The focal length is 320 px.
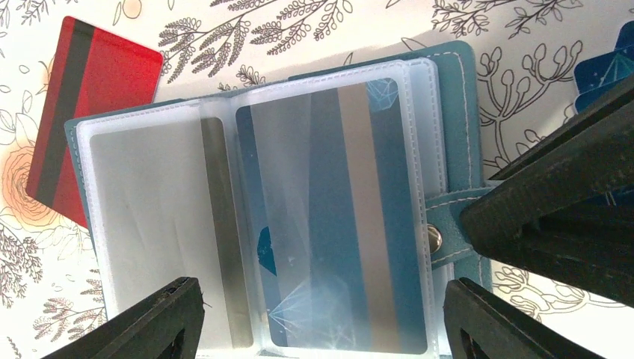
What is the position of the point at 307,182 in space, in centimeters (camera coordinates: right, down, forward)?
(-0.3, 0.1, 10.6)

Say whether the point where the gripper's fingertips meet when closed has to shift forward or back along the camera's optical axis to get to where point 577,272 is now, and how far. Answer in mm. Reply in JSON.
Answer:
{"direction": "back", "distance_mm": 20}

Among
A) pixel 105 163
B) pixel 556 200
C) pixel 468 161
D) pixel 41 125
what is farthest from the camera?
pixel 41 125

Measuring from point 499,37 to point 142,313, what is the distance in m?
0.123

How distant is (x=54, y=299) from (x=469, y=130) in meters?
0.198

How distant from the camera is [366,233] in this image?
102 mm

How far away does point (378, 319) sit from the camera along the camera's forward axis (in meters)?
0.104

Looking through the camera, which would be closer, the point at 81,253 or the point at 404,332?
the point at 404,332

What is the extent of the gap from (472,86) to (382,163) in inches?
1.34

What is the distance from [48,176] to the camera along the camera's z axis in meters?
0.149

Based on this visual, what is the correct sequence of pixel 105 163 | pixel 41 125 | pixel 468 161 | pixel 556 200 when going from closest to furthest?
1. pixel 556 200
2. pixel 468 161
3. pixel 105 163
4. pixel 41 125

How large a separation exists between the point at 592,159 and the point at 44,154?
7.85 inches

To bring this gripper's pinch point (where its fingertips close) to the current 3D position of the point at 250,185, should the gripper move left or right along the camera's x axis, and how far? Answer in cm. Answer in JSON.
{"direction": "left", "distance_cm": 2.5}

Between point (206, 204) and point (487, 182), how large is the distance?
3.64 inches

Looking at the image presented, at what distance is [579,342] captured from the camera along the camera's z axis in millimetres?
102

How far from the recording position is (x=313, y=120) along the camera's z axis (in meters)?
0.103

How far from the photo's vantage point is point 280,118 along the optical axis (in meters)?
0.106

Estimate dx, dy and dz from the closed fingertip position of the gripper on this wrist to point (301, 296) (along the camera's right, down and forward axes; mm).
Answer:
(-8, 6, 16)

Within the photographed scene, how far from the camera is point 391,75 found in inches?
3.72

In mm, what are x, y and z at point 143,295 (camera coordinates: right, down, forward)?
(-67, 44, 122)

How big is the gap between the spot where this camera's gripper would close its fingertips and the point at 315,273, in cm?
1.4

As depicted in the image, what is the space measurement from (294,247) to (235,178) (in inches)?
1.28

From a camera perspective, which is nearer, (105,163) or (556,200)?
(556,200)

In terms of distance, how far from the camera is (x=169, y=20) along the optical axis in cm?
12.7

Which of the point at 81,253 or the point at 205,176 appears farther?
the point at 81,253

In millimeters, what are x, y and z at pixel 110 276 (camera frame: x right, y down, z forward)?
(-81, 38, 125)

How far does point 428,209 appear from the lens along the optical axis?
0.322 ft
